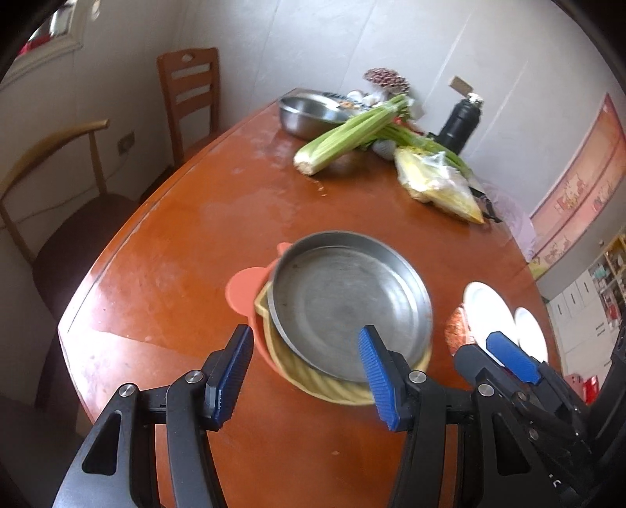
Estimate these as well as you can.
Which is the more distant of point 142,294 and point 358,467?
point 142,294
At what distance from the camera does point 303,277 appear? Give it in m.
0.206 metres
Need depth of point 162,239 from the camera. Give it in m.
0.220 metres
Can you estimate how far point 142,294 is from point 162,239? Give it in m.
0.067 metres
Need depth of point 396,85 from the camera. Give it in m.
0.717 metres
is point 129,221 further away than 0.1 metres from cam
yes
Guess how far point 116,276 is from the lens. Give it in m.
0.179 metres
